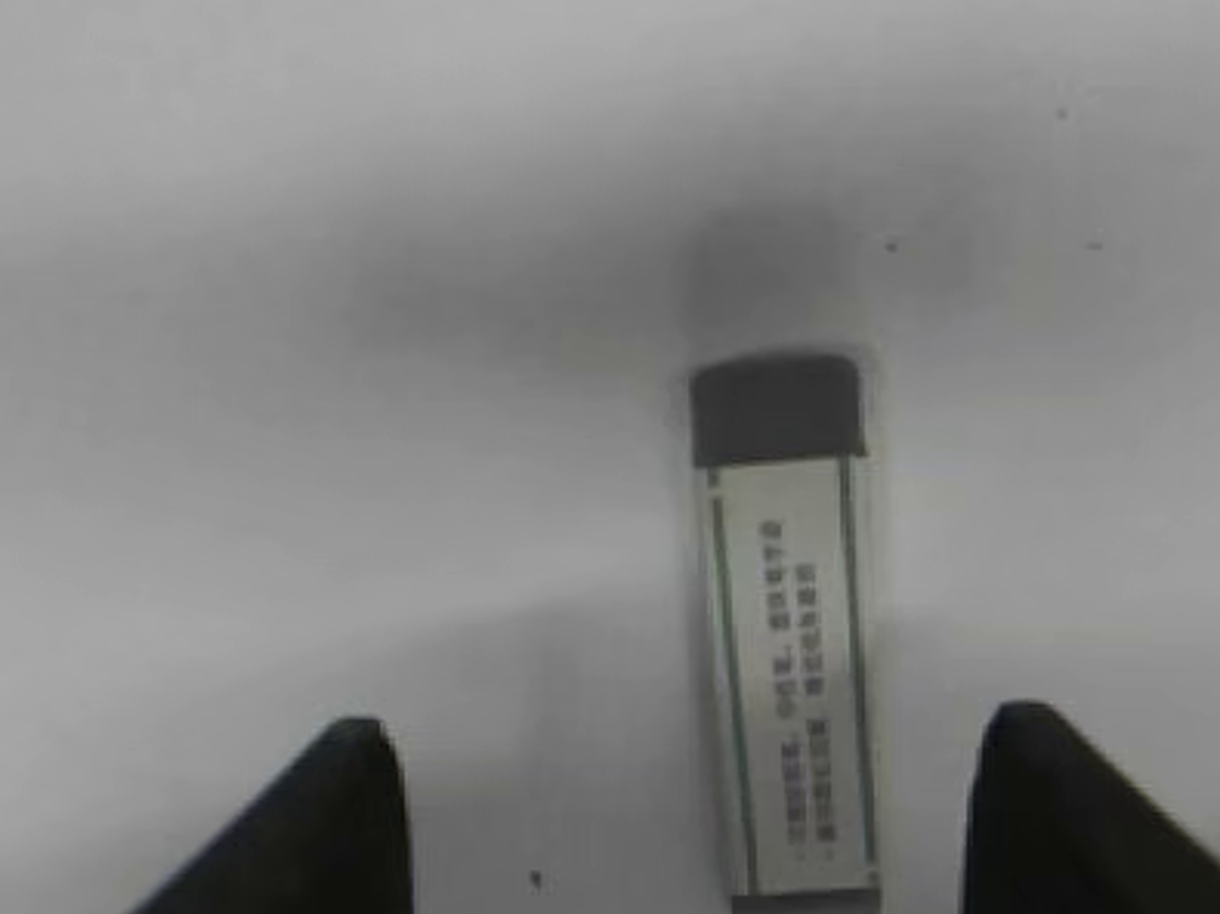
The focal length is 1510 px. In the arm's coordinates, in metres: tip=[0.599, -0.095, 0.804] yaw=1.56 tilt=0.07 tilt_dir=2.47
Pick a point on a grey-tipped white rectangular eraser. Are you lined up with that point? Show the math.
Grey-tipped white rectangular eraser: pixel (792, 649)
Where the gripper would land: (676, 635)
Gap right in the image ≈ 0.010 m
Gap up in the image ≈ 0.003 m
Image right, in the arm's axes = (cos(yaw), sin(yaw)) = (cos(1.56), sin(1.56)) = (0.011, 1.000)
Image up, in the arm's axes = (-sin(yaw), cos(yaw)) = (-1.000, 0.011)
Move = gap right × image right + gap up × image up = 0.010 × (0.011, 1.000) + 0.003 × (-1.000, 0.011) = (-0.003, 0.010) m
New position = tip + move = (0.599, -0.095) + (-0.003, 0.010) = (0.596, -0.085) m
Length of the move = √((-0.003)² + 0.010²) = 0.010 m
Lined up (within 0.02 m)? 0.010 < 0.02, so yes
